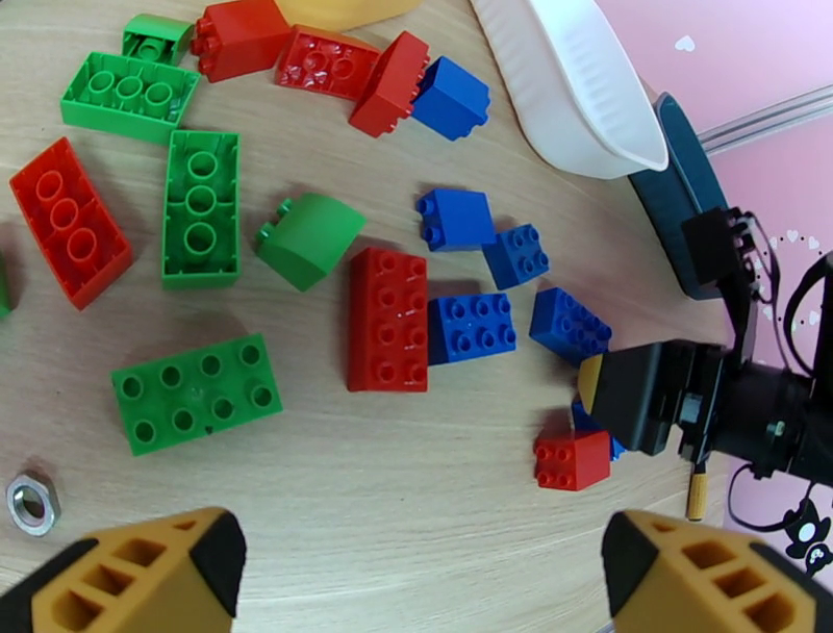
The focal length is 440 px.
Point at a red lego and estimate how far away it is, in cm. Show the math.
Pixel: (388, 280)
Edge pixels: (387, 390), (390, 251)
Apparent span = sqrt((390 - 387)^2 + (390 - 251)^2) = 139 px
Physical span ≈ 6.1 cm
Depth = focal length * physical span / apparent span = 440 * 6.1 / 139 = 19.3 cm
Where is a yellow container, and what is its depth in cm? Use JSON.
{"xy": [322, 14], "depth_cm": 18.7}
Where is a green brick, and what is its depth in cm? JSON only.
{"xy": [195, 394], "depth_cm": 14.0}
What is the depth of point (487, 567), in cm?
22.3
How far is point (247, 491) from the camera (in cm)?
16.2
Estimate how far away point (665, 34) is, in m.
0.437
